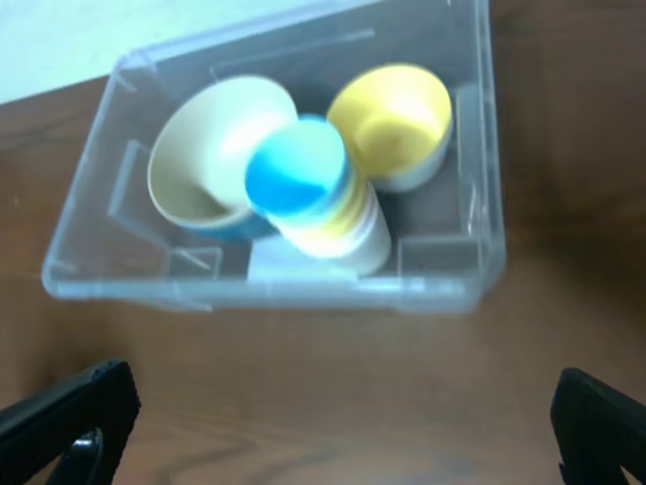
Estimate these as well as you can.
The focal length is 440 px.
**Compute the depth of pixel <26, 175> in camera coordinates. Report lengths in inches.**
27.8 in.

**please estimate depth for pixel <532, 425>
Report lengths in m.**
0.328 m or so.

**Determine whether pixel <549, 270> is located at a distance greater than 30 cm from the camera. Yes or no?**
yes

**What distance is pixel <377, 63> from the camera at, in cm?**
44.4 cm.

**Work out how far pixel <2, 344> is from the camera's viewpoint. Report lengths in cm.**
Pixel <2, 344> sits about 58.1 cm away.

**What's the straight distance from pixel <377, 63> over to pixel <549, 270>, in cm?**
I get 26.0 cm.

